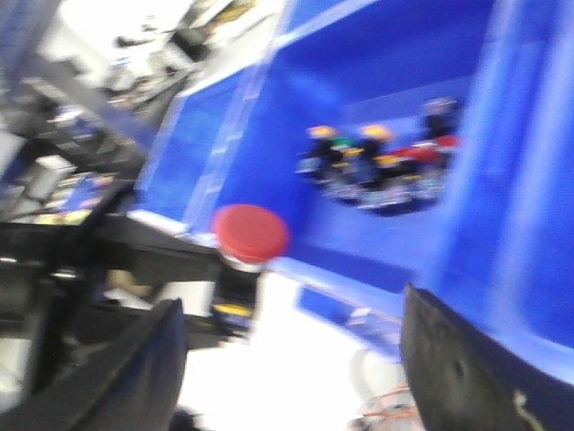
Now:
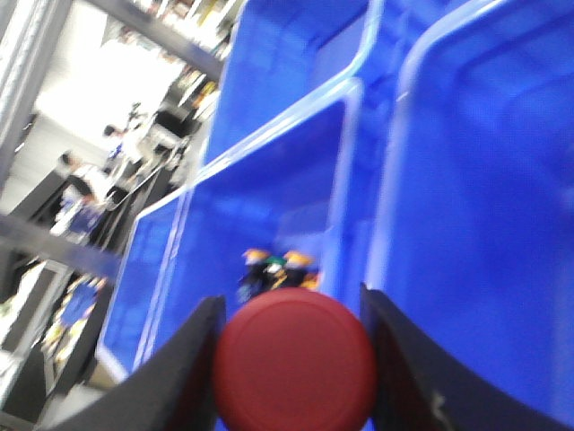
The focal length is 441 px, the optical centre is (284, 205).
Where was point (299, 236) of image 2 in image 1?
[370, 121]
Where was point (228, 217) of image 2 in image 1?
[299, 93]
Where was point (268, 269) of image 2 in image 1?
[334, 147]
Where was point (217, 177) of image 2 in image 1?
[307, 40]
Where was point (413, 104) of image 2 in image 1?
out of view
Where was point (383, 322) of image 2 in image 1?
on the gripper
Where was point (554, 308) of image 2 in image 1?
out of view
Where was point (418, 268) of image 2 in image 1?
out of view
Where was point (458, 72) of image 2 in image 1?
out of view
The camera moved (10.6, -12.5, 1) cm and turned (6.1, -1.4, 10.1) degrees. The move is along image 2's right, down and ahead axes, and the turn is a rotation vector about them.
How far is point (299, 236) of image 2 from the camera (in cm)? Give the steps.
In image 1: (370, 121)
Lens distortion: small
Corrected for the turn = (370, 121) rotated by (-6.1, 1.4, -10.1) degrees = (368, 154)
Disparity in y = 154 - 236 = -82 px
Pixels from centre = 154 - 205 = -51 px
Depth = (focal length · move down - pixels from centre · move ahead) / disparity = (441 · (-12.5) - (-51) · 1) / (-82) = (-5512.5 - (-51)) / (-82) = -5461.5 / (-82) = 66.6 cm
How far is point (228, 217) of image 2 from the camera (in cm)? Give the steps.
In image 1: (299, 93)
Lens distortion: small
Corrected for the turn = (299, 93) rotated by (-6.1, 1.4, -10.1) degrees = (294, 140)
Disparity in y = 140 - 217 = -77 px
Pixels from centre = 140 - 205 = -65 px
Depth = (focal length · move down - pixels from centre · move ahead) / disparity = (441 · (-12.5) - (-65) · 1) / (-77) = (-5512.5 - (-65)) / (-77) = -5447.5 / (-77) = 70.7 cm
